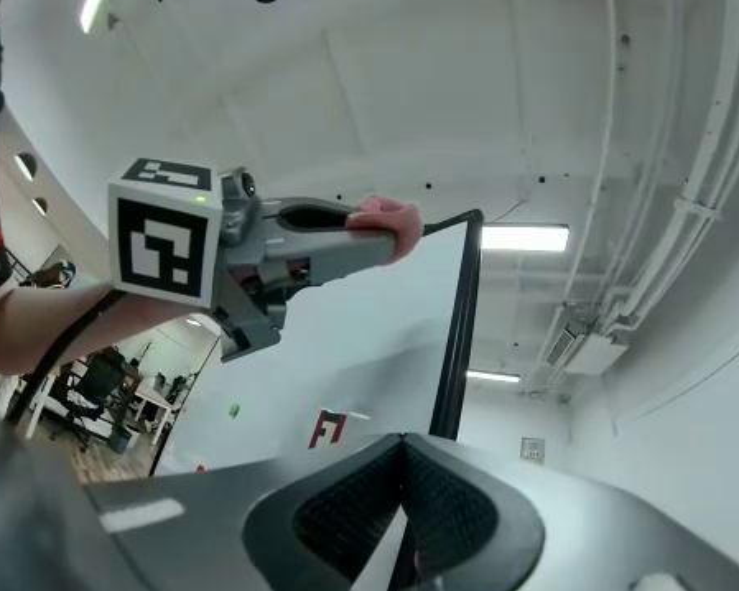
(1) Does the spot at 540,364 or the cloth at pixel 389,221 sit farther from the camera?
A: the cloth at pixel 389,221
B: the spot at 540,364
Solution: B
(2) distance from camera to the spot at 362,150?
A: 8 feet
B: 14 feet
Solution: A
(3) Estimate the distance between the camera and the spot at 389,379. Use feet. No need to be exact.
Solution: 1 foot.
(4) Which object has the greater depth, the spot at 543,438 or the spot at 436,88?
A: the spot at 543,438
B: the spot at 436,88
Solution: A
